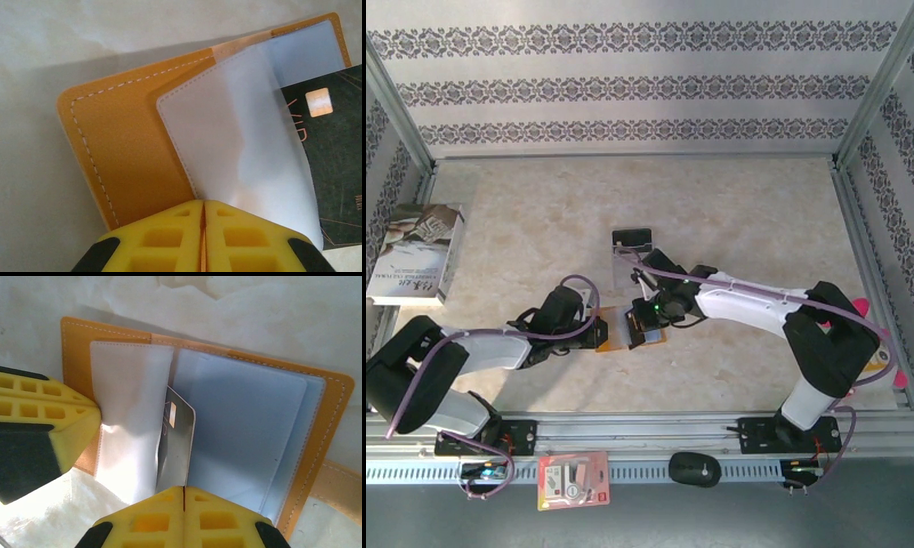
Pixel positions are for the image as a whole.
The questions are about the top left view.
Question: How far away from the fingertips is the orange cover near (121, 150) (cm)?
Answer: Approx. 3.9 centimetres.

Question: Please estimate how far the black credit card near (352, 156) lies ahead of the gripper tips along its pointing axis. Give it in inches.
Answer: Approx. 0.7 inches.

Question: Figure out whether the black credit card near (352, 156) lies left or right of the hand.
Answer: Right.

